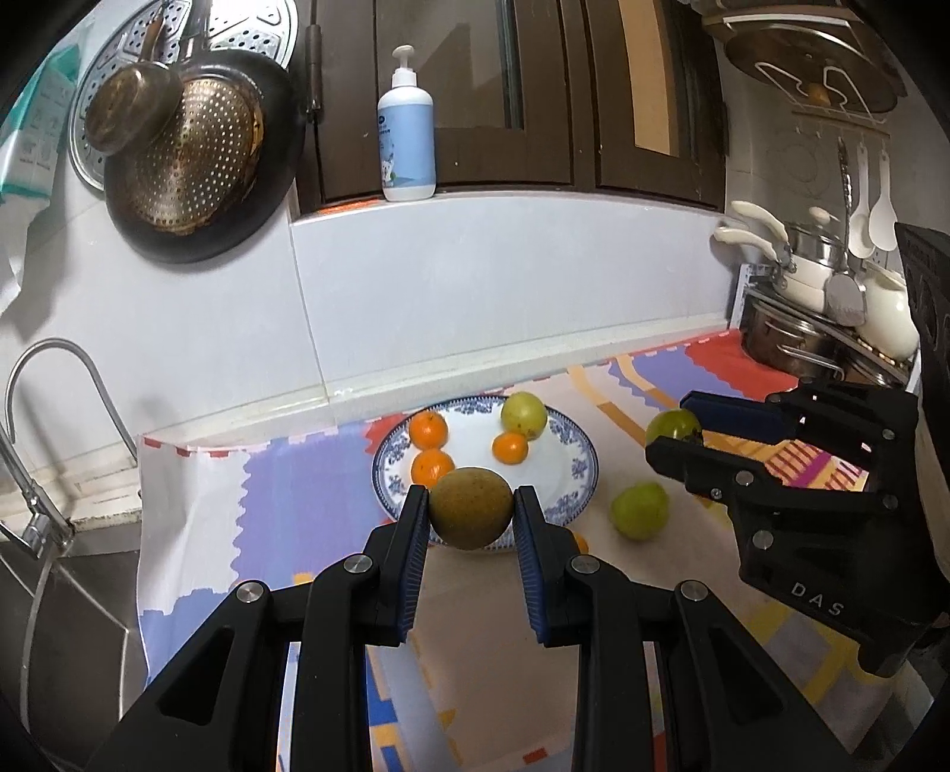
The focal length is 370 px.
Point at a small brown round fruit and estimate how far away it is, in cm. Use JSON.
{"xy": [473, 502], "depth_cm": 11.1}
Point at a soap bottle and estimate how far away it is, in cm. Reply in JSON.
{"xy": [404, 111], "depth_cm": 27.6}
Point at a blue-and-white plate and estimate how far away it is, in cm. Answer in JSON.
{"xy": [559, 465], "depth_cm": 34.8}
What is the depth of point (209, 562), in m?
0.255
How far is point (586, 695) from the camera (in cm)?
4.7
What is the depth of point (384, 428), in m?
0.411
